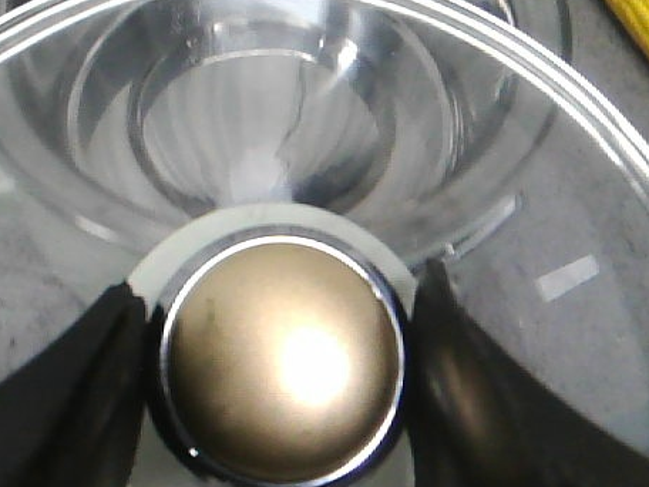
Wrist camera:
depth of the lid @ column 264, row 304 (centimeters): 11.5
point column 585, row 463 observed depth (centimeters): 7.6
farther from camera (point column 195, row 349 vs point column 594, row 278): point column 594, row 278
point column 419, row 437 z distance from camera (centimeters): 11.4
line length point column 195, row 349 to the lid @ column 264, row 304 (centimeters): 1.3
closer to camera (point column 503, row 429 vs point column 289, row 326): point column 503, row 429
